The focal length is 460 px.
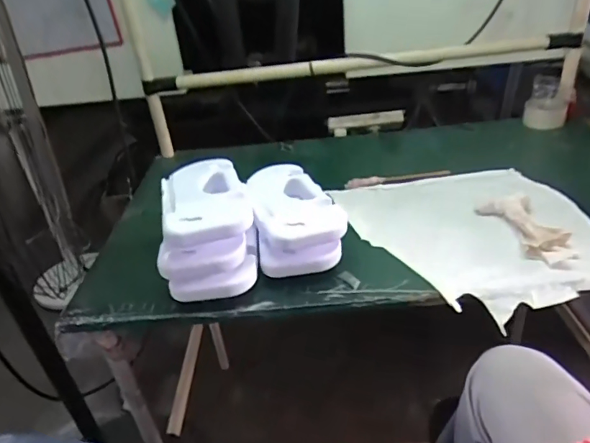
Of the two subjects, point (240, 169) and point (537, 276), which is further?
point (240, 169)

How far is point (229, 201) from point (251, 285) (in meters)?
0.120

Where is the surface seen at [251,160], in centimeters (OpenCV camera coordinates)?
(-10.4, -14.6, 110.6)

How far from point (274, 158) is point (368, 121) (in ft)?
0.844

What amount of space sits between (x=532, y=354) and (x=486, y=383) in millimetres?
60

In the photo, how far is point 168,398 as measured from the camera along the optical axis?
143.0cm

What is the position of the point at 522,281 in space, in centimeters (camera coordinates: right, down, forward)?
(30.0, 7.9, 61.0)

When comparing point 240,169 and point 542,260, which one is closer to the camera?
point 542,260

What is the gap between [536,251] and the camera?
641mm

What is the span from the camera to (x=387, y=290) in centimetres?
62.6

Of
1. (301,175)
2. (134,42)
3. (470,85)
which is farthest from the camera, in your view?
(470,85)

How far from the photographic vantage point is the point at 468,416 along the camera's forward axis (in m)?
0.529

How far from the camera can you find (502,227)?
0.708 metres

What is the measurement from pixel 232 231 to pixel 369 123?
0.686 m

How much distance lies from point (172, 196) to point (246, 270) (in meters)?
0.155

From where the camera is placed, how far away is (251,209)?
651mm

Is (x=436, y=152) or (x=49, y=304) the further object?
(x=436, y=152)

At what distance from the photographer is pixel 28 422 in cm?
218.8

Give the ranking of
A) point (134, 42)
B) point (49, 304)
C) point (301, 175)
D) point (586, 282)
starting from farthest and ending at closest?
1. point (134, 42)
2. point (49, 304)
3. point (301, 175)
4. point (586, 282)

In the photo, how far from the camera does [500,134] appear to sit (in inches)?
40.97

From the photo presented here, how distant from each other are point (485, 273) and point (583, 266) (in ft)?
0.398

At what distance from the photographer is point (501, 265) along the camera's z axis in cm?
64.5

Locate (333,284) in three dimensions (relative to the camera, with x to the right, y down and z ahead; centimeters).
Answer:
(5.4, 8.8, 64.9)
